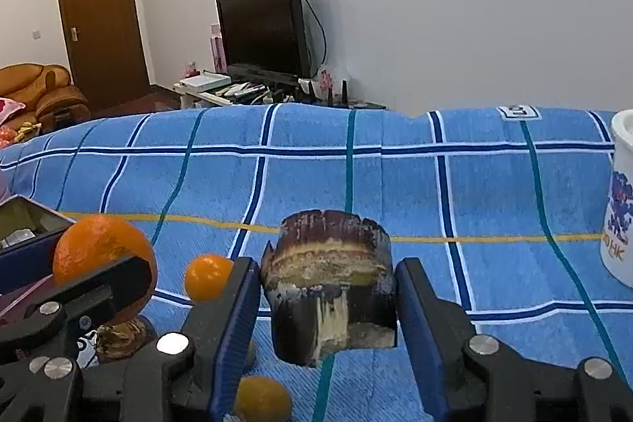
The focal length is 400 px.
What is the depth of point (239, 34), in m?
2.053
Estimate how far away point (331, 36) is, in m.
1.732
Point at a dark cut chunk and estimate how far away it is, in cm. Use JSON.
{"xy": [330, 290], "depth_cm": 10.1}
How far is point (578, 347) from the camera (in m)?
0.159
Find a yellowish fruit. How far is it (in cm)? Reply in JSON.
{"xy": [262, 402], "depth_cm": 14.8}
